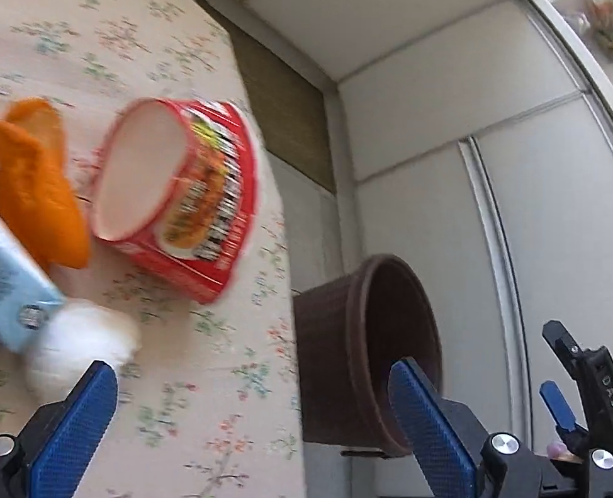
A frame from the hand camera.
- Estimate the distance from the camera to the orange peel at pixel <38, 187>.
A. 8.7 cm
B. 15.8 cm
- B
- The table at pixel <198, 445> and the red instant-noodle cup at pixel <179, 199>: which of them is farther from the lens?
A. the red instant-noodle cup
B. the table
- B
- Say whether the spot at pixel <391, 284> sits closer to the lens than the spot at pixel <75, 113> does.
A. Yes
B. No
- B
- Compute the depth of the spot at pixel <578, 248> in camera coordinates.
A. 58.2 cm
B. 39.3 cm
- A
